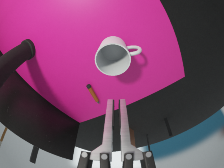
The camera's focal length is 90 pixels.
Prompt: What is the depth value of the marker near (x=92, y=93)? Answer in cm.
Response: 38.8 cm

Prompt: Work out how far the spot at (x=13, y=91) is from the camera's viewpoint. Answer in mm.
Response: 294 mm

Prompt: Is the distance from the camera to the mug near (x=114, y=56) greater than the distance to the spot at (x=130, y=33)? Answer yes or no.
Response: Yes

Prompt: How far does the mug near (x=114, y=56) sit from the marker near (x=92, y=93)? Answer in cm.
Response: 18.1 cm

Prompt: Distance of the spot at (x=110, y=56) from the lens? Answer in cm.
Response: 29.9 cm

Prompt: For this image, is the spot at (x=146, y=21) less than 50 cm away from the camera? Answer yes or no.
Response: Yes

